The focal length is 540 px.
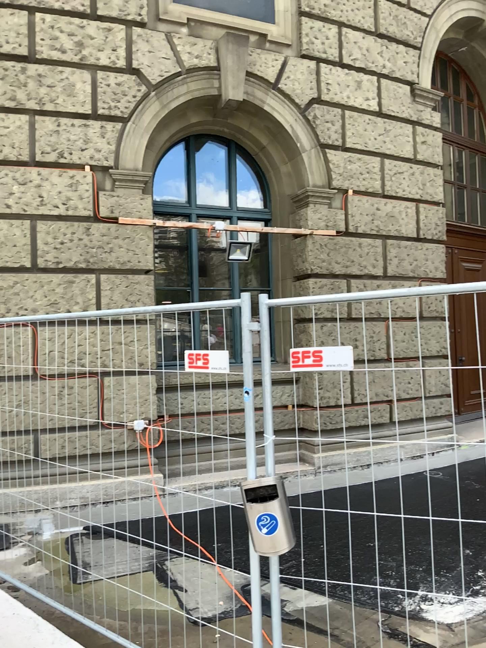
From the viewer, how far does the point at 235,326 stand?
7.80 ft

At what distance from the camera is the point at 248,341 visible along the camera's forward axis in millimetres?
2338

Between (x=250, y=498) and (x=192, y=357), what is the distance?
72 centimetres

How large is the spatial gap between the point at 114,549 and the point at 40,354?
5.81 feet

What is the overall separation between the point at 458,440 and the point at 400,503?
1.15ft

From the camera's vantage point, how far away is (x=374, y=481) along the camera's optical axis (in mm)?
2201

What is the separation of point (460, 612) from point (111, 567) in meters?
2.55

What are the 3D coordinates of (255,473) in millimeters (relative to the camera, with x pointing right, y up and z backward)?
(50, -649, -2316)

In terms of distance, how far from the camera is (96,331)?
10.6 feet

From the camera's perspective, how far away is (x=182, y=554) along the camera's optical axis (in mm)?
4227

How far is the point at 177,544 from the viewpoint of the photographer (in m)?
4.30

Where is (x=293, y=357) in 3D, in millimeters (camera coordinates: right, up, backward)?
(215, -151, -2344)

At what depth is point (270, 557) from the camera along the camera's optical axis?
7.34 feet

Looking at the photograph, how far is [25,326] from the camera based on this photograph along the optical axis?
11.4ft

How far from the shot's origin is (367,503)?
2.24 meters

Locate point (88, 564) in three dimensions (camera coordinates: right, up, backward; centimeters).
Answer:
(-120, -187, -418)
